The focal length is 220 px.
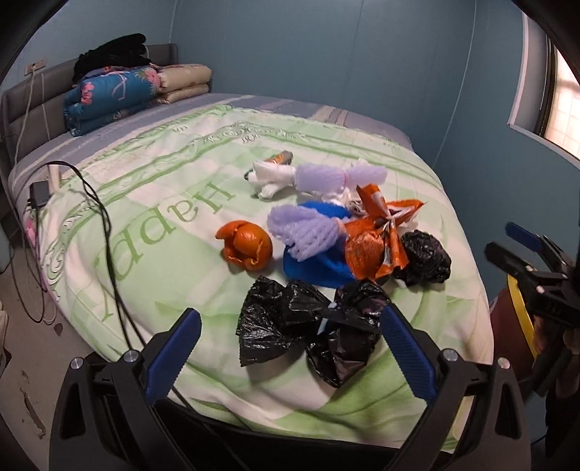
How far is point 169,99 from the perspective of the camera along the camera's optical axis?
3.897 ft

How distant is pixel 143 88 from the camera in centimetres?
90.4

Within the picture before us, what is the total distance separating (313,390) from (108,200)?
39.6 cm

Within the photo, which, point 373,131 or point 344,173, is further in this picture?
point 373,131

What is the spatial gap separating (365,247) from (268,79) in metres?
1.883

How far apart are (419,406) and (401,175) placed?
1.558ft

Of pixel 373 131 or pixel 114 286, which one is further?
pixel 373 131

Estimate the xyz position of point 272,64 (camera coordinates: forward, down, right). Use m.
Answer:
(1.356, -1.474, -0.150)

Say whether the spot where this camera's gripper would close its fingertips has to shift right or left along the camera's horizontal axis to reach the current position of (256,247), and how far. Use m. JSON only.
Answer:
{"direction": "left", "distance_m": 0.033}

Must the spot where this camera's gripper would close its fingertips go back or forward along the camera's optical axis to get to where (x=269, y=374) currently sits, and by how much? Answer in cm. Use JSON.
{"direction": "forward", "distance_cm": 2.8}

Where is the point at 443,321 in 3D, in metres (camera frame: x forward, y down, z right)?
(0.197, 0.084, 0.172)

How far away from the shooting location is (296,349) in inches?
6.71

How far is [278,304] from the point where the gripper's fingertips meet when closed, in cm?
5.1

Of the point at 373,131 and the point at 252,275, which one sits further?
the point at 373,131

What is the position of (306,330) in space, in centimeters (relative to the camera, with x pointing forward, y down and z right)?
(16.4, 6.5, 1.2)

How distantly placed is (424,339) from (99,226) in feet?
1.217

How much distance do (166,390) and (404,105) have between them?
1.851m

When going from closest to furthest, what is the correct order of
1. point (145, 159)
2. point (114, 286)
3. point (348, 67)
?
point (114, 286), point (145, 159), point (348, 67)

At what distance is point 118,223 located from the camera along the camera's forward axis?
243 millimetres

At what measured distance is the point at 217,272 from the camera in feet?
0.736

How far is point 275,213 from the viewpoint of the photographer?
20.5 centimetres

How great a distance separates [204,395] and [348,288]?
156 mm

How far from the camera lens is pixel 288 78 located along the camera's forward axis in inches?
55.53

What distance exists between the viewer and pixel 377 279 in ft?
0.698

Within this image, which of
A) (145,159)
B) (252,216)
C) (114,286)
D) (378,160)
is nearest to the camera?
(114,286)

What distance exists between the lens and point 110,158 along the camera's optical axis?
42.0 cm

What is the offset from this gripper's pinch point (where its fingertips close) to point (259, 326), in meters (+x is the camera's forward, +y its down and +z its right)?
(0.041, 0.030, -0.025)
